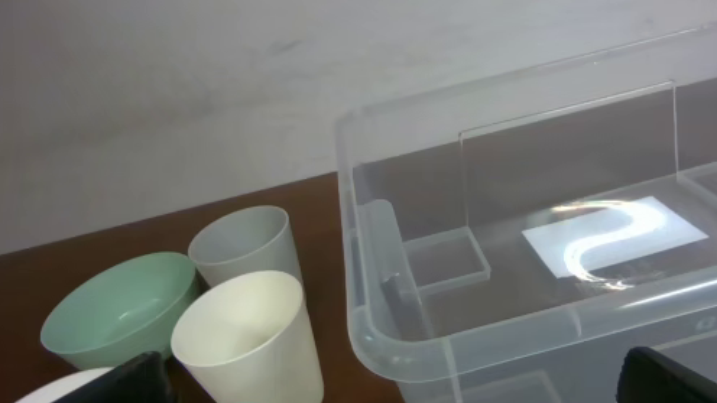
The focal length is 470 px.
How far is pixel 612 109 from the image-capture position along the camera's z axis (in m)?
0.39

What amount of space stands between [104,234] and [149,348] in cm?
33.2

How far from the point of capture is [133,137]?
605mm

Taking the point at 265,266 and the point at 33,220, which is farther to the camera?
the point at 33,220

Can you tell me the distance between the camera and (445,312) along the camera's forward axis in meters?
0.35

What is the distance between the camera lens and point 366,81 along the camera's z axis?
58.7 centimetres

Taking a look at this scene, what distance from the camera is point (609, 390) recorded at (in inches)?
6.59

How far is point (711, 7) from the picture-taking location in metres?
0.56

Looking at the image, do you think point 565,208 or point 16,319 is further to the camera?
point 16,319

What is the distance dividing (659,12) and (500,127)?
1.195 ft

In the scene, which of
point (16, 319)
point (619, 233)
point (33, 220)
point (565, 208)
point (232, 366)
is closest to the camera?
point (232, 366)

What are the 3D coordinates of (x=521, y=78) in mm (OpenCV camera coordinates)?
(132, -100, 372)

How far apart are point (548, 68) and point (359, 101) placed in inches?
10.84

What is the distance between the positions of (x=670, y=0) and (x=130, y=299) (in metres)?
0.70

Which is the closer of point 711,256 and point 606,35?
point 711,256

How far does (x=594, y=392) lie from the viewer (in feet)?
0.55

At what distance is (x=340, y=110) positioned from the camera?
60.2 cm

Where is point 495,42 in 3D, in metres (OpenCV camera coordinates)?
(0.171, -0.198, 0.574)

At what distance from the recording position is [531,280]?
0.35 m

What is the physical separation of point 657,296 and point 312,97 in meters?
0.50

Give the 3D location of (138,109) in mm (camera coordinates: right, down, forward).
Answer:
(-263, -111, 589)

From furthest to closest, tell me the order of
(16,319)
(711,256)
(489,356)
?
(16,319) → (711,256) → (489,356)

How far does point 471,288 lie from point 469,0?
0.36 meters
